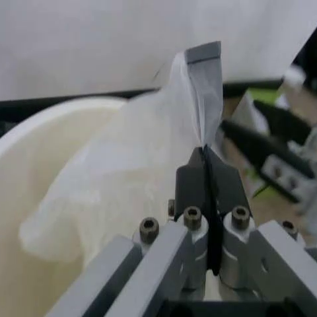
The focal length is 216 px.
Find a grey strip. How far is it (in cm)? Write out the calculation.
Pixel: (205, 55)
Opposite edges: (185, 56), (220, 49)
Size in the image = sqrt((220 - 185)^2 + (56 - 49)^2) = 36 px
Actual size ≈ 2.8 cm
Distance from the camera = focal length * actual size / size in the image = 216 * 2.8 / 36 = 16.8 cm
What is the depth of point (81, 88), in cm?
48.3
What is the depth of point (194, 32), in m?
0.487
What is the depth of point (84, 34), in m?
0.398
